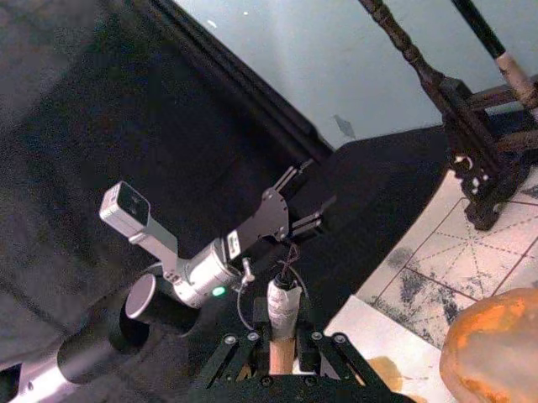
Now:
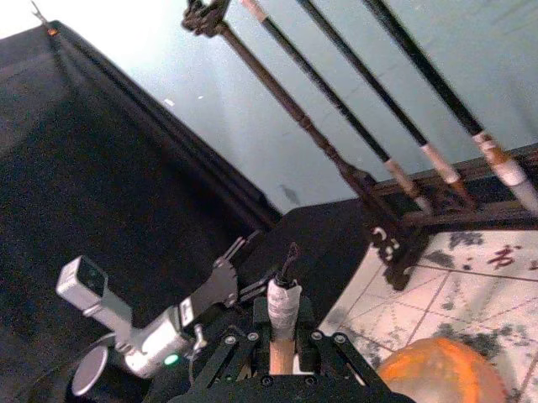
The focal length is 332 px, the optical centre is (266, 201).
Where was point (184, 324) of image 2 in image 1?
[231, 257]
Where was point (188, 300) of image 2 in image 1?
[235, 232]
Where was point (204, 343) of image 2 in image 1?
[252, 278]
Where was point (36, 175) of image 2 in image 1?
[84, 108]
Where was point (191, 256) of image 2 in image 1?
[238, 192]
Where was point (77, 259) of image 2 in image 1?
[118, 185]
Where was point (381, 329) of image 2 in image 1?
[457, 273]
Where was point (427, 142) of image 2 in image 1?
out of view
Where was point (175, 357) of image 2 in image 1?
[222, 289]
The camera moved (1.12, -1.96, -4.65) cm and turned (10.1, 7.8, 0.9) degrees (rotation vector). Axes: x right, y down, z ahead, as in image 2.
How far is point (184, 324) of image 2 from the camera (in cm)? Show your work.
Same point in image 1: (231, 257)
Lens distortion: small
Without the rotation = (231, 257) rotated by (-10.1, -7.8, -0.9) degrees = (183, 323)
Disparity in x = 183 − 184 = -1 px, too small to triangulate
Depth ≈ 39.9 cm
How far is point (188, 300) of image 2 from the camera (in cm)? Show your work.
Same point in image 1: (235, 232)
Lens distortion: small
Without the rotation = (235, 232) rotated by (-10.1, -7.8, -0.9) degrees = (188, 295)
Disparity in y = 295 − 300 = -5 px, too small to triangulate
Depth ≈ 42.3 cm
